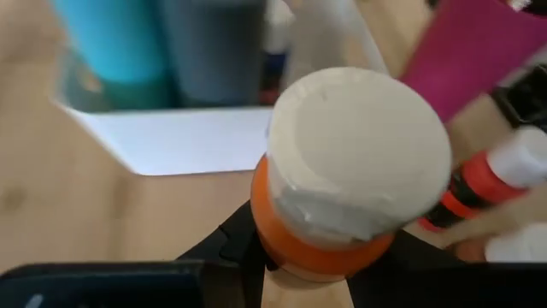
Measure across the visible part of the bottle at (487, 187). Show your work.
Actual size: about 3.0 cm
Opposite edges: (470, 158), (497, 204)
Size in pixels = sqrt((497 - 470)^2 + (204 - 158)^2) = 53 px
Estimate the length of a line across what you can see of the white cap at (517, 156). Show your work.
Actual size: about 3.1 cm
Opposite edges: (517, 131), (517, 187)
Size in pixels = 187 - 131 = 56 px
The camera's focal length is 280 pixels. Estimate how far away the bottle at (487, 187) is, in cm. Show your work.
Distance = focal length * actual size / size in pixels = 280 * 3.0 / 53 = 15.8 cm
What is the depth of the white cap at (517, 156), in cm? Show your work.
Distance = focal length * actual size / size in pixels = 280 * 3.1 / 56 = 15.5 cm
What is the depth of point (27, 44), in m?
0.255
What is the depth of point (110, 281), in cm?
3.6
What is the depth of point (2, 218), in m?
0.178
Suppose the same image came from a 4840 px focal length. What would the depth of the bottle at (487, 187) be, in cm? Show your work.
Distance = focal length * actual size / size in pixels = 4840 * 3.0 / 53 = 274.0 cm
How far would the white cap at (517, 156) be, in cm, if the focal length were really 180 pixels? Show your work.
Distance = focal length * actual size / size in pixels = 180 * 3.1 / 56 = 10.0 cm
